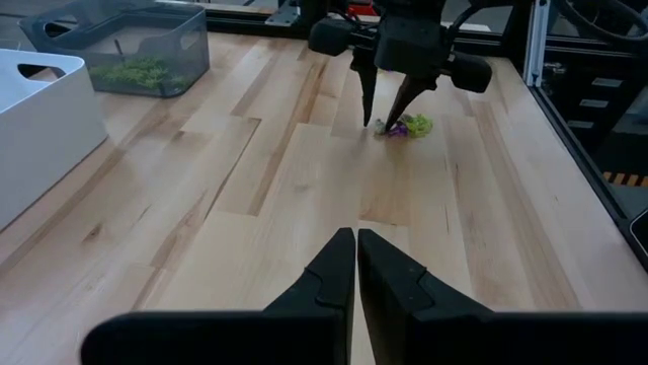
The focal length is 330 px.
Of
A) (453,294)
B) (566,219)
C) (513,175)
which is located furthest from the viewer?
(513,175)

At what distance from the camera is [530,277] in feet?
0.822

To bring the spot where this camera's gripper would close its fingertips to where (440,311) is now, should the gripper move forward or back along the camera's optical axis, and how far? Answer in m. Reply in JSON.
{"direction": "back", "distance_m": 0.052}

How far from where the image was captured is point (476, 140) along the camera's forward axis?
38.4 centimetres

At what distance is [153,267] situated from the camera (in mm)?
247

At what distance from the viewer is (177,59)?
0.419 metres

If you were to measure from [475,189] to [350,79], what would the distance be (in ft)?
0.849

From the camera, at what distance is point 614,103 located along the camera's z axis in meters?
0.575

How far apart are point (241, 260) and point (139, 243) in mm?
86

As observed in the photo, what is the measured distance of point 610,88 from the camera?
561 mm

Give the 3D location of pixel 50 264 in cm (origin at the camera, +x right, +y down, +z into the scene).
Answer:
(-21.0, 6.0, 24.6)

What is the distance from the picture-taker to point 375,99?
0.447 m

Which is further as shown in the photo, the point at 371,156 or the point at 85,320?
the point at 371,156

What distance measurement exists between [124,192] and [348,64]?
378 mm

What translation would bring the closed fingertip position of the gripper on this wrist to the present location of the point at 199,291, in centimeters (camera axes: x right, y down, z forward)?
(-10.1, 5.7, 12.4)

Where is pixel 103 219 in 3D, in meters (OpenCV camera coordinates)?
(-0.192, 0.029, 0.279)

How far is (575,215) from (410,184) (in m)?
0.152

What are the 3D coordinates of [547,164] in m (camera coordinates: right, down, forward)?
(0.240, -0.023, 0.353)

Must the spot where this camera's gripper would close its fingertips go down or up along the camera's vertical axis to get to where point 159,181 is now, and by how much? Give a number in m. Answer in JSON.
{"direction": "up", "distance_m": 0.023}

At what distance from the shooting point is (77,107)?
316 mm

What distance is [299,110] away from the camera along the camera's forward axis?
423 millimetres

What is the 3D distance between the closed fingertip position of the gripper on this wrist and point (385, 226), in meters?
0.180

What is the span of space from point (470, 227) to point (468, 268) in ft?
0.145

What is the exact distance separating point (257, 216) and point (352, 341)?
0.131 m

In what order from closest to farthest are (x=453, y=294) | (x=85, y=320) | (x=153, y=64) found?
(x=453, y=294) → (x=85, y=320) → (x=153, y=64)

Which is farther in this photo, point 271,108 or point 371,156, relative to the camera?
point 271,108

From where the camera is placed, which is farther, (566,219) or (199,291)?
(566,219)
